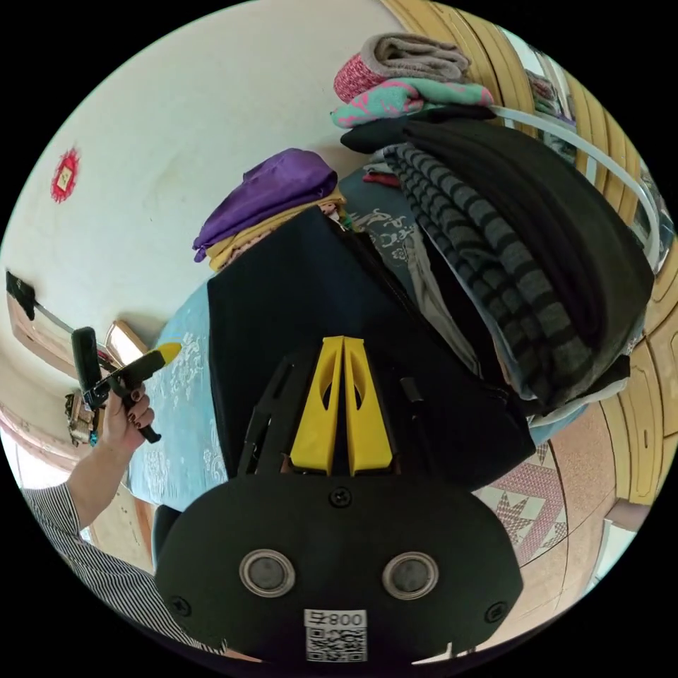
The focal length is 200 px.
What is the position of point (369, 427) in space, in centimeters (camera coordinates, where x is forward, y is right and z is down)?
(7.0, 1.0, 3.1)

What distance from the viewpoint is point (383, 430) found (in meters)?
0.069

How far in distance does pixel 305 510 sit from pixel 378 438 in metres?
0.036

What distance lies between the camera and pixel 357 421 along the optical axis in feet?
0.238

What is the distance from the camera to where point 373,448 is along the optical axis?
0.064 metres

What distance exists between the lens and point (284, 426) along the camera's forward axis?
0.069 m

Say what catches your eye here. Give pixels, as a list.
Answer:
- jeans (296, 304)

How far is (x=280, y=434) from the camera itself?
0.217 feet

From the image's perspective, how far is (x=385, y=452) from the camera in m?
0.062

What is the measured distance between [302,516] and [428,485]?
0.036 m

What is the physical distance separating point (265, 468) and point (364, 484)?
33 millimetres

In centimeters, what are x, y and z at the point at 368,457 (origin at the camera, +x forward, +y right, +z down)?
(6.1, 0.9, 3.8)

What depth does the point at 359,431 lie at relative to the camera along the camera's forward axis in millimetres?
69

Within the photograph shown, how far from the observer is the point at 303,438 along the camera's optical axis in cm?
6.6
